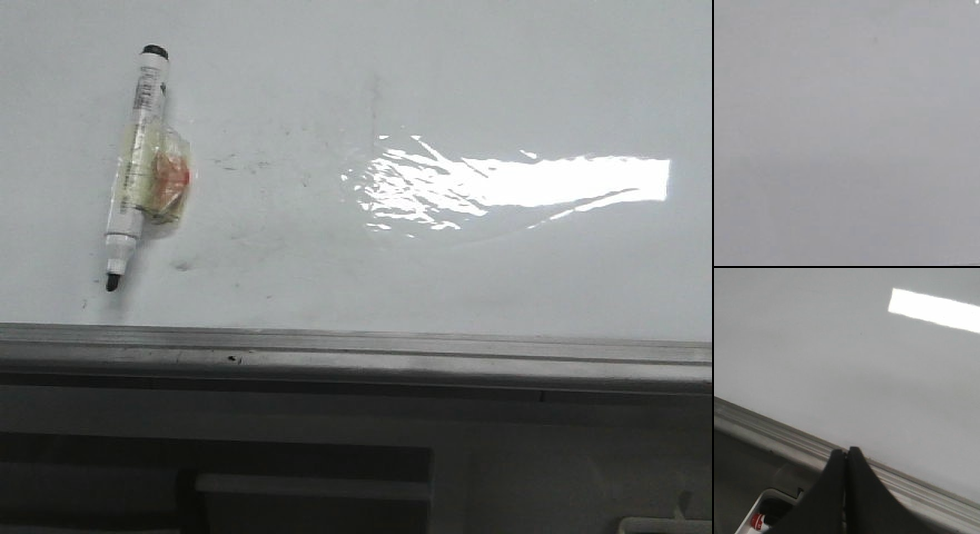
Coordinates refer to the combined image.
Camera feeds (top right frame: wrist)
Q1. Where along the depth axis is the surface at (863, 207), counting from the camera?
A1. 202 mm.

Q2. Are the camera and the surface at (724, 93) separated by more than 400 mm? Yes or no?
A2. No.

Q3. The surface at (900, 213) — depth?
A3. 199 mm.

Q4. Measure how far the surface at (803, 184) and the surface at (863, 207) are from each other.
A4. 22 mm.

Q5. Estimate the camera's range to the surface at (896, 108).
A5. 209 mm.

